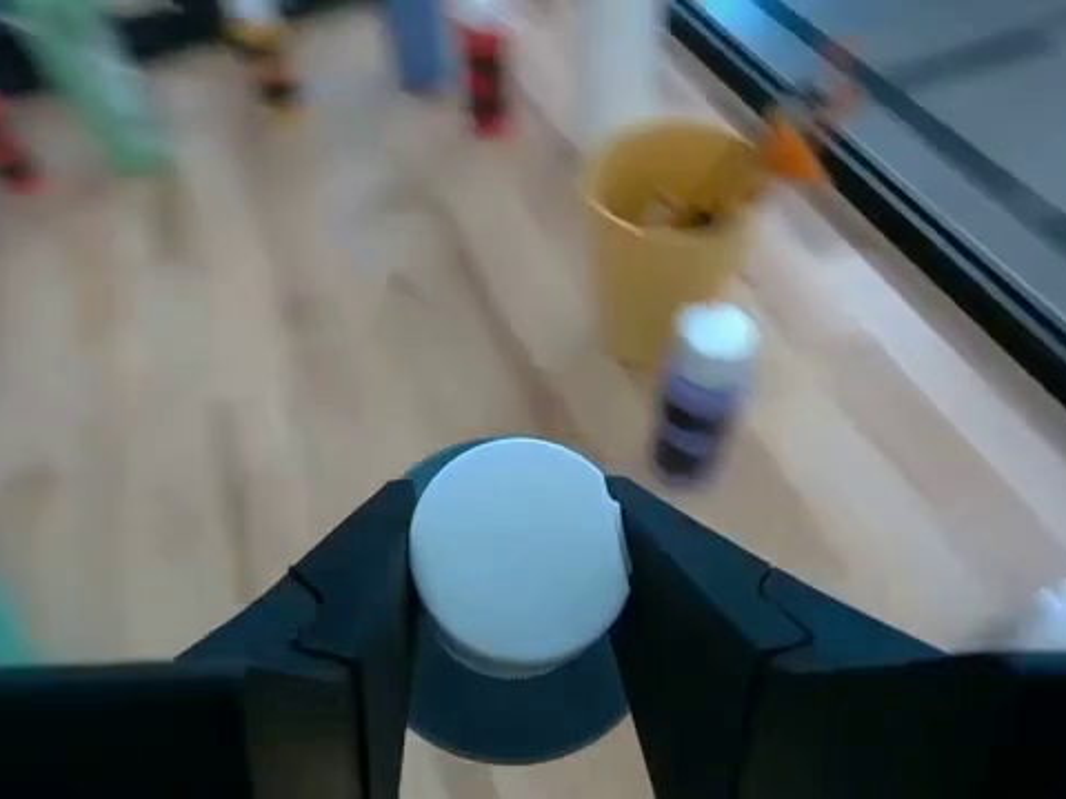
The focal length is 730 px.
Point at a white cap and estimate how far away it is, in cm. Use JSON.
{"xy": [514, 533], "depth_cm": 8.5}
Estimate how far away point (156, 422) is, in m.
0.407
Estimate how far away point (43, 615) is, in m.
0.346
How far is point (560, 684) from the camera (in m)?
0.100
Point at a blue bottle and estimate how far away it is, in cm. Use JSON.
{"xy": [420, 32], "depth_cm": 53.3}
